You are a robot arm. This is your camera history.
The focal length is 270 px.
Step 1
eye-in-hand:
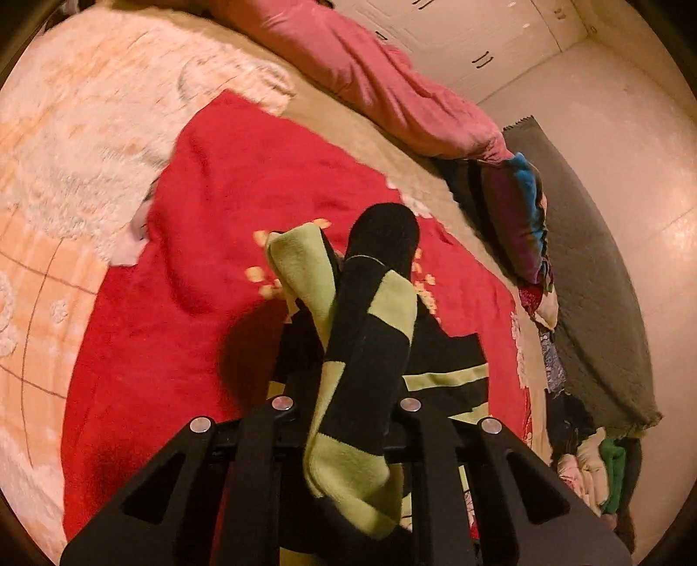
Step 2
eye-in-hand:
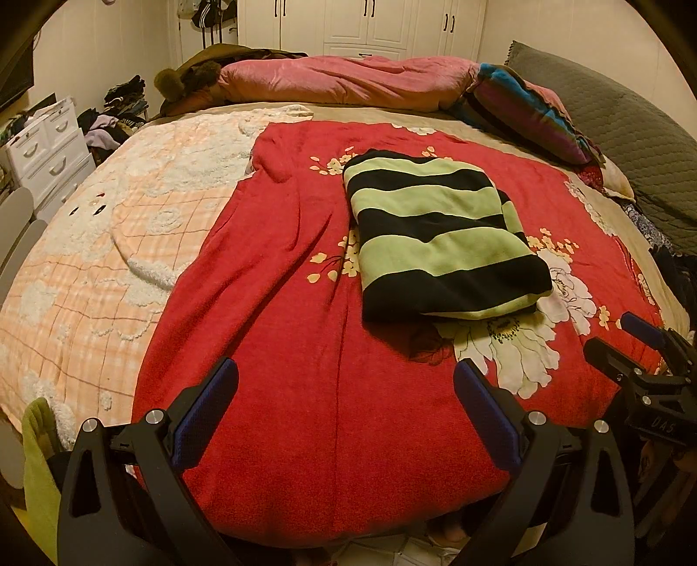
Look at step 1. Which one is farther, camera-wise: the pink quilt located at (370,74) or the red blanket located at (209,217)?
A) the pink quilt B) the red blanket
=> A
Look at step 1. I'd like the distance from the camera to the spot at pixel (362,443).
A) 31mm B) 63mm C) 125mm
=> B
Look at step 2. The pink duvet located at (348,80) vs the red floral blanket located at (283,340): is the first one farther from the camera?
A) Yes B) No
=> A
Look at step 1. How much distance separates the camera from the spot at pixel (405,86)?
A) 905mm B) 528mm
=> B
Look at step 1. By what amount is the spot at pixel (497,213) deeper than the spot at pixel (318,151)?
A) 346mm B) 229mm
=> A
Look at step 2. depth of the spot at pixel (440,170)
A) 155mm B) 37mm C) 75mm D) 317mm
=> D
